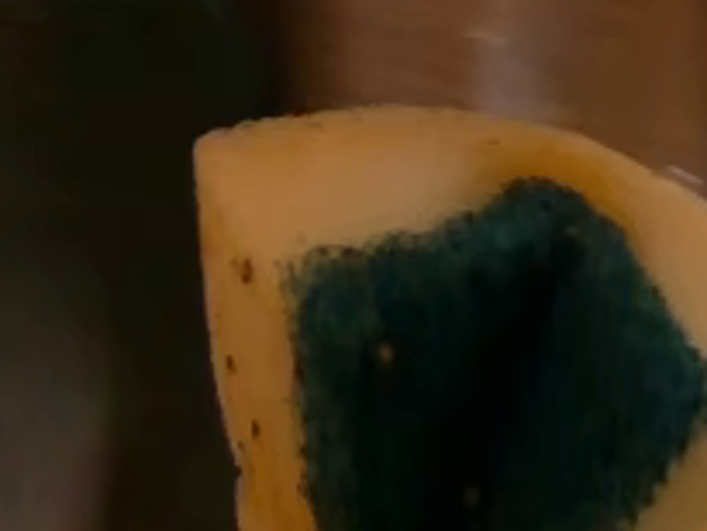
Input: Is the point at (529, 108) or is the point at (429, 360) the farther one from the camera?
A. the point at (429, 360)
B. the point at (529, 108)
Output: B.
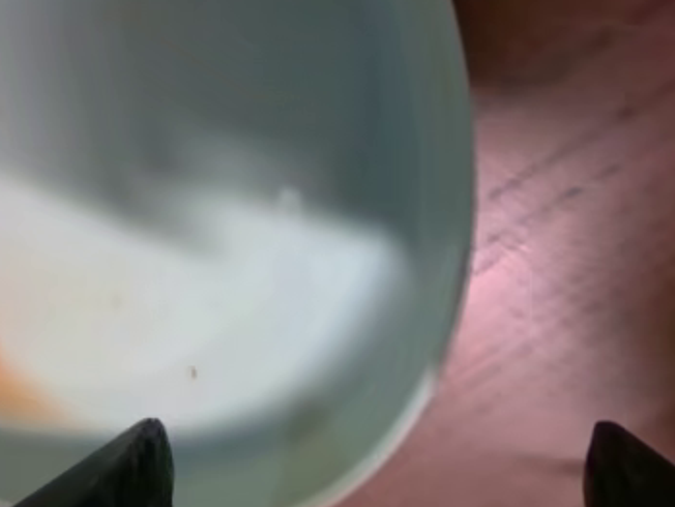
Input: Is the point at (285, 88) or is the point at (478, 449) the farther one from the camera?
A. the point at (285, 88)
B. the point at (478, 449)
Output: B.
